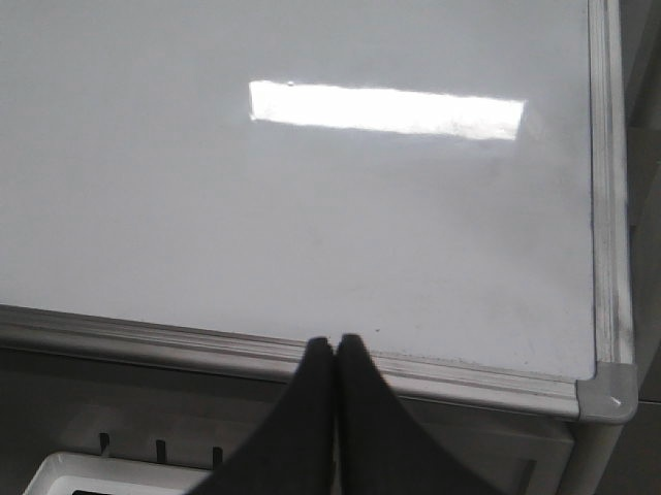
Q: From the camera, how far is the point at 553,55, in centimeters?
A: 32.1
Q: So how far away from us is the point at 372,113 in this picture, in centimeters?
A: 31.2
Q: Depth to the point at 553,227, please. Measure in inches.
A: 11.4
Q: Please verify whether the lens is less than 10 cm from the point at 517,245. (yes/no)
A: no
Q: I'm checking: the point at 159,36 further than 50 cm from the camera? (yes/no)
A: no
